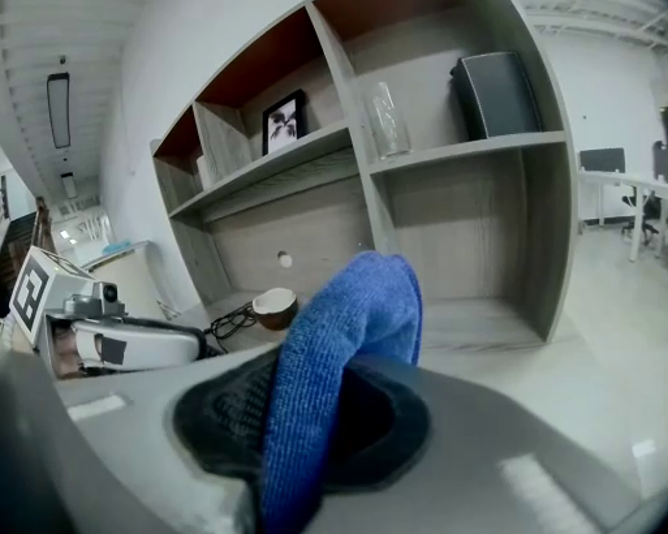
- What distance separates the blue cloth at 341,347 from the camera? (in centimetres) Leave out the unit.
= 8.1
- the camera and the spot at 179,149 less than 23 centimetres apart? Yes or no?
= no
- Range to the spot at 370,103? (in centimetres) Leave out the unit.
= 26.3
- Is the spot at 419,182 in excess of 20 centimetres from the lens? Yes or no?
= yes
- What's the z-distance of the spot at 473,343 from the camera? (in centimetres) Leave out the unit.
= 27.6
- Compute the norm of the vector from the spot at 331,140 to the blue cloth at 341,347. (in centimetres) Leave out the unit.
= 27.9
